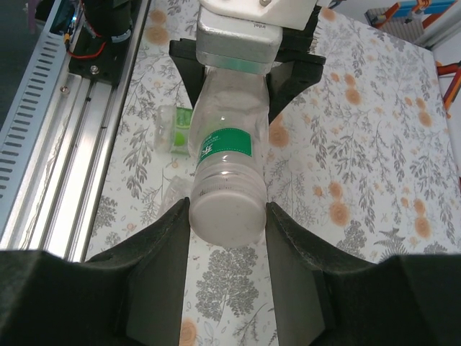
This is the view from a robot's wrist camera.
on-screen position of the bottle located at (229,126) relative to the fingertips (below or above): Above.
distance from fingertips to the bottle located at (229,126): 2.3 inches.
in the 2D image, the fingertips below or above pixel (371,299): Above.
